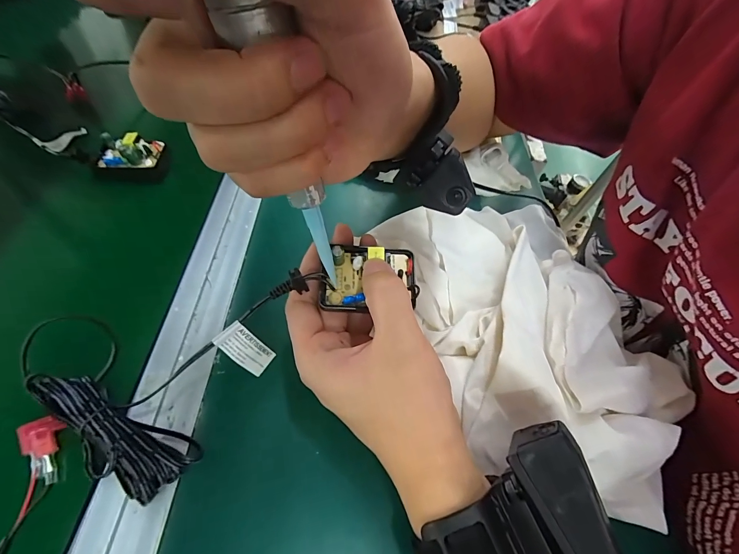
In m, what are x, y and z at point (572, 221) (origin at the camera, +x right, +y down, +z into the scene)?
(0.424, -0.116, 0.708)

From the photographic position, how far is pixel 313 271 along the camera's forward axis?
0.698 ft

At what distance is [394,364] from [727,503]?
21.7cm

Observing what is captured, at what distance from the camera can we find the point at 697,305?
188 millimetres

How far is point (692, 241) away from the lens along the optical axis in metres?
0.20

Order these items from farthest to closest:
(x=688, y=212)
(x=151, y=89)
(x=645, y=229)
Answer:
(x=645, y=229) → (x=688, y=212) → (x=151, y=89)

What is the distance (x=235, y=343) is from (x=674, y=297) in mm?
281

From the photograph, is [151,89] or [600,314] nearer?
[151,89]

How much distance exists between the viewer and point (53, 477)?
7.33 inches

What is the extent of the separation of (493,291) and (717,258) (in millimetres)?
126

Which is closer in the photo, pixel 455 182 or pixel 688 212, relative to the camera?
pixel 455 182

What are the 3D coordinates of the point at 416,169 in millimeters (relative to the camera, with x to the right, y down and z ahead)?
(28, -65, 204)

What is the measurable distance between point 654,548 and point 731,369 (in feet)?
0.38

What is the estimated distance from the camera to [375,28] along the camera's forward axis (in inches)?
3.93

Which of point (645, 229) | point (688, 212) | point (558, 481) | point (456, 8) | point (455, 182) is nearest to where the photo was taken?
point (558, 481)

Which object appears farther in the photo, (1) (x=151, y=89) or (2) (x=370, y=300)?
(2) (x=370, y=300)

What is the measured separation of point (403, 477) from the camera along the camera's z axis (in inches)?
6.38

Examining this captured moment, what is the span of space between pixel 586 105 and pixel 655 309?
0.16 meters

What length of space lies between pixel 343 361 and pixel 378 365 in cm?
2.3

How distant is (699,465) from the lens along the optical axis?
221mm

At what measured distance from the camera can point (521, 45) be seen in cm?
25.4

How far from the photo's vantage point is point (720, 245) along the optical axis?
17.9cm

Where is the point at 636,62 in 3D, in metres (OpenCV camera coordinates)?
(0.171, -0.137, 0.216)
